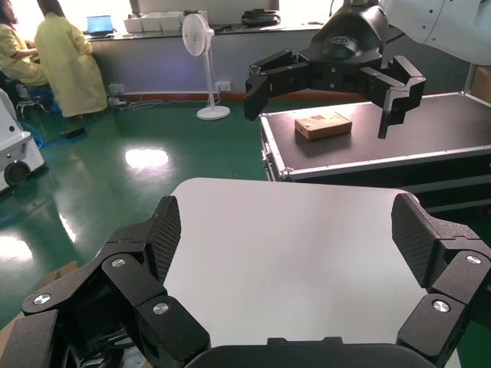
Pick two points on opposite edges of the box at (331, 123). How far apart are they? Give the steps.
True span ≈ 27.3 cm
Edges: (297, 131), (350, 120)
Span in pixels = sqrt((350 - 297)^2 + (131 - 120)^2) = 54 px
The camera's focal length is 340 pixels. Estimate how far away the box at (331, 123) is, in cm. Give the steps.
Distance = focal length * true span / span in pixels = 340 * 27.3 / 54 = 171.9 cm
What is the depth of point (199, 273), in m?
0.601
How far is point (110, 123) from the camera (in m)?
3.346
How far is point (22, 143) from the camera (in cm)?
245.3
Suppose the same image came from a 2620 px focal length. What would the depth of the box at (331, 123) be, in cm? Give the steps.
Distance = focal length * true span / span in pixels = 2620 * 27.3 / 54 = 1324.6 cm
